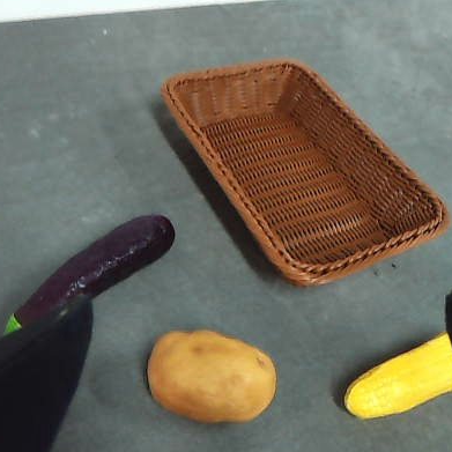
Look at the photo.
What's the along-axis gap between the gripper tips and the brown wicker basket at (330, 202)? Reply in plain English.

Something like 41.8 centimeters.

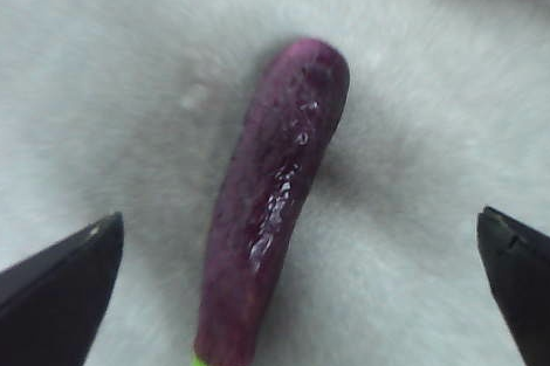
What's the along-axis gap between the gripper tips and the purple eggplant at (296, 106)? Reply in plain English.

Something like 10.3 centimeters.

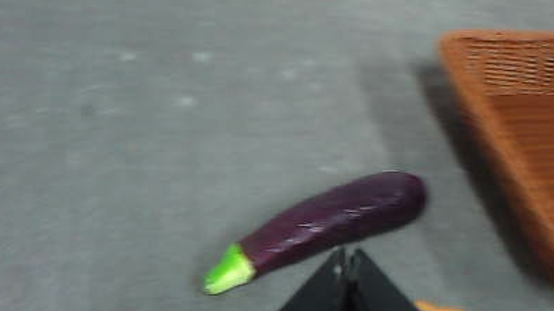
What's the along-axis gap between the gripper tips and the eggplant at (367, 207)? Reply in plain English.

Something like 27.0 centimeters.

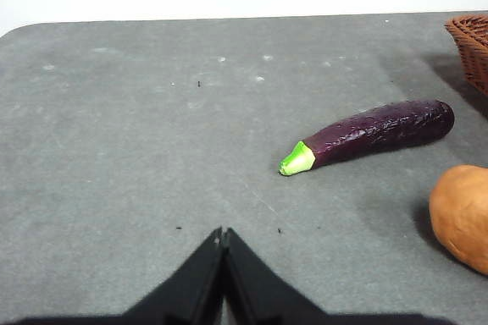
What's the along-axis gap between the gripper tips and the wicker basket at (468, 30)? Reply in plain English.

Something like 32.9 centimeters.

